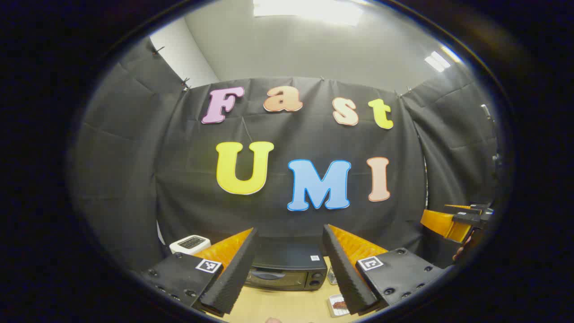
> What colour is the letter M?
The letter M is blue.
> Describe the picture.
A fisheye view shows an open gripper in front of a black oven-like appliance on a light wooden table, with colourful letters spelling "Fast UMI" on a black curtain behind.
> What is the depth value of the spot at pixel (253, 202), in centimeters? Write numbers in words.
seventy-six centimetres
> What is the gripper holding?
Nothing; it's open and empty.
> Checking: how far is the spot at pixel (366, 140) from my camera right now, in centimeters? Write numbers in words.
eighty-three centimetres
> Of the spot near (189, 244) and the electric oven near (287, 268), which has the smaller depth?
the electric oven
